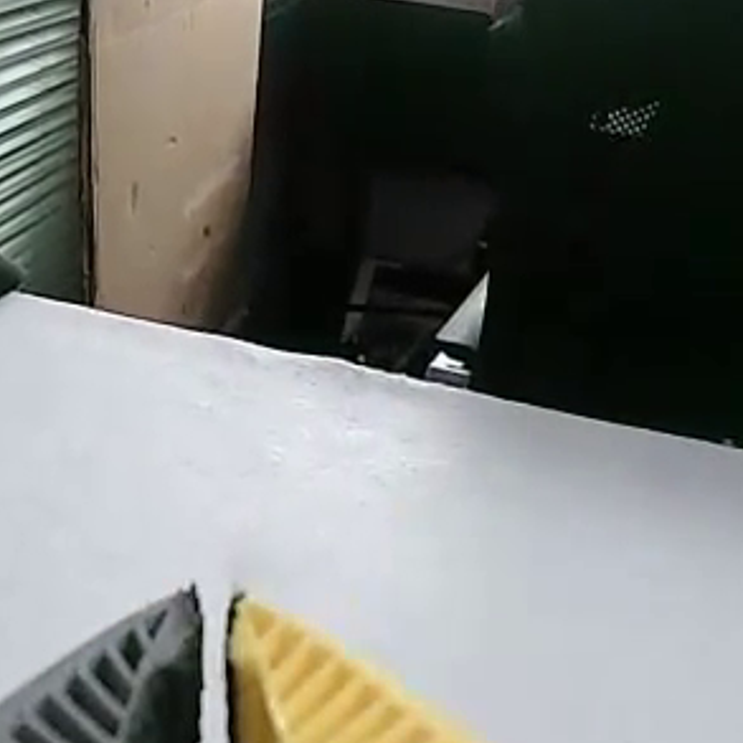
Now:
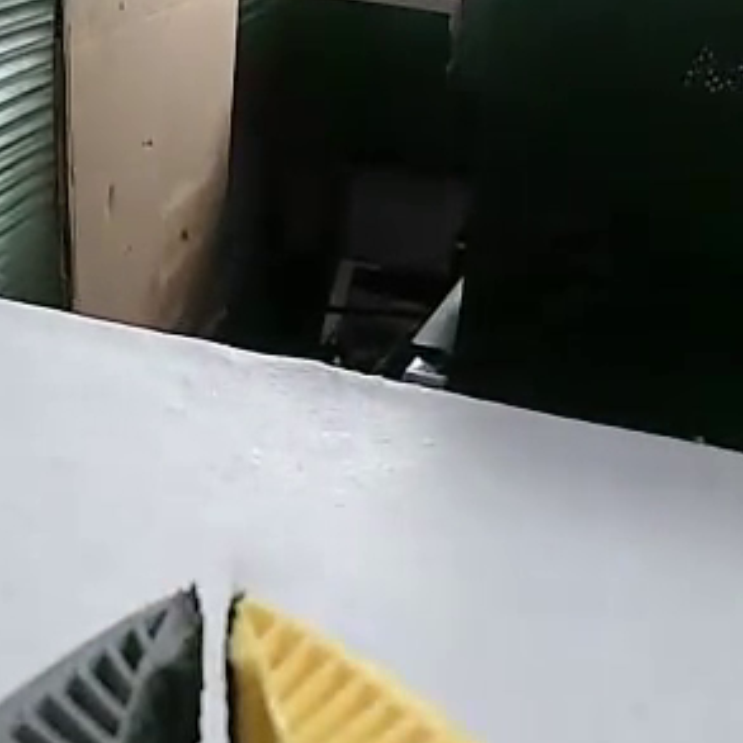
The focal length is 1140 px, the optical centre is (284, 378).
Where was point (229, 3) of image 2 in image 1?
[254, 0]
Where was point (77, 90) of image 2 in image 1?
[101, 86]
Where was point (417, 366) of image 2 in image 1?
[442, 363]
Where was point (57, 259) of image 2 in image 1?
[79, 255]
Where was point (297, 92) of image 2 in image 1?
[321, 89]
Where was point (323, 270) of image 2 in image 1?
[345, 267]
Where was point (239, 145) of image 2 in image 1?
[263, 142]
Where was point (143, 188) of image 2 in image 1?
[166, 185]
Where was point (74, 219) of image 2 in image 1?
[98, 215]
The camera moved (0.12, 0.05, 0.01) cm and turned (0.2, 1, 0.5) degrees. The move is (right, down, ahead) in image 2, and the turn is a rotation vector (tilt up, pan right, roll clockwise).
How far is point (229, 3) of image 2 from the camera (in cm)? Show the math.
In image 1: (254, 0)
Lens distortion: small
Without the rotation = (254, 0) rotated by (-0.2, -1, -0.5) degrees = (231, 5)
Disparity in x = 231 − 229 = 2 px, too small to triangulate
Depth ≈ 139.1 cm
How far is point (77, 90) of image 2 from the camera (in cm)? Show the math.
In image 1: (101, 86)
Lens distortion: small
Without the rotation = (101, 86) rotated by (-0.2, -1, -0.5) degrees = (78, 91)
Disparity in x = 78 − 77 = 1 px, too small to triangulate
Depth ≈ 104.6 cm
